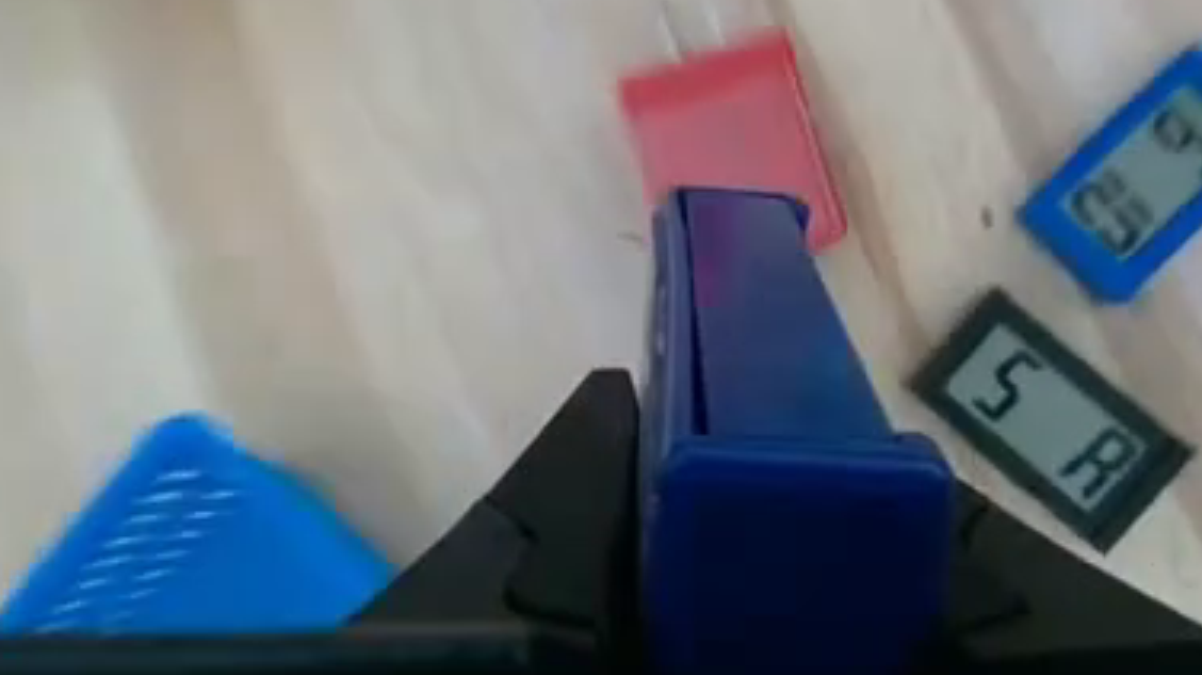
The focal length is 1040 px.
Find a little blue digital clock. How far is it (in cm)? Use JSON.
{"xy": [1190, 139], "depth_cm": 26.2}
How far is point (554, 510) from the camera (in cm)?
7.4
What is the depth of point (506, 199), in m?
0.30
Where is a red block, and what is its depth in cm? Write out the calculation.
Location: (714, 107)
Opposite edges: (648, 185), (813, 134)
Size in pixels = sqrt((813 - 648)**2 + (185 - 134)**2) = 173 px
Real size ~ 4.3 cm
Distance from the camera = focal length * real size / size in pixels = 1040 * 4.3 / 173 = 25.8 cm
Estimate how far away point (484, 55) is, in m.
0.30
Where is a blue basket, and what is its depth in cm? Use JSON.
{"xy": [202, 548], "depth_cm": 28.8}
